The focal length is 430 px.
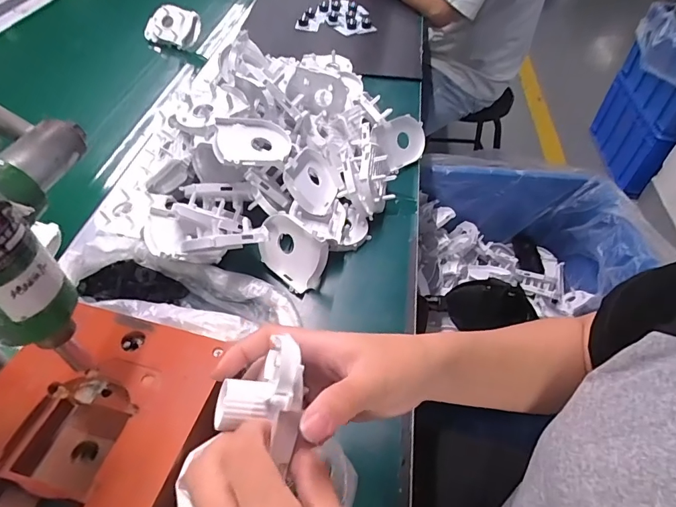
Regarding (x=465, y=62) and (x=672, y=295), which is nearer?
(x=672, y=295)

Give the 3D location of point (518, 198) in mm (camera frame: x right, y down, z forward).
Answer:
(379, -116, 863)

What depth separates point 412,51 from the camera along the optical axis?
90.7 cm

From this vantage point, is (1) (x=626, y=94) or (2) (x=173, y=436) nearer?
(2) (x=173, y=436)

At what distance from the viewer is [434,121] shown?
1.181 metres

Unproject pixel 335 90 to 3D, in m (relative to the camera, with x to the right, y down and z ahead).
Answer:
(-0.002, -0.218, 0.570)

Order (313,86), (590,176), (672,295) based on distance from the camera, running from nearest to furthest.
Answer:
(672,295)
(313,86)
(590,176)

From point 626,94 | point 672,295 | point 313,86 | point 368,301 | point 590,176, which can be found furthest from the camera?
point 626,94

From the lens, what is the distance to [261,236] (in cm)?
44.2

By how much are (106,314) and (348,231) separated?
0.256m

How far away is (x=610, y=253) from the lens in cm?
71.7

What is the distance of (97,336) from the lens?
0.348m

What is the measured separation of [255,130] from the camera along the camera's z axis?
500 mm

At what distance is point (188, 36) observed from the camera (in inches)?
30.91

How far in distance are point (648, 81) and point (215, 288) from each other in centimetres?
153.6

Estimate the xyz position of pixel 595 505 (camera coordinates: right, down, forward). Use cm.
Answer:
(14.4, 14.1, 22.7)

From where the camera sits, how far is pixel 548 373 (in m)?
0.333

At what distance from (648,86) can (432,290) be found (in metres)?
1.157

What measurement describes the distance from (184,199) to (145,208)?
44mm

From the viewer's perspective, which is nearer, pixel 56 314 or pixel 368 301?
pixel 56 314

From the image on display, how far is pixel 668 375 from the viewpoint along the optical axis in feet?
0.730

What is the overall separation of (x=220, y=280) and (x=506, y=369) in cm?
29.2

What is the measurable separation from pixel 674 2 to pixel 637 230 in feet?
3.314
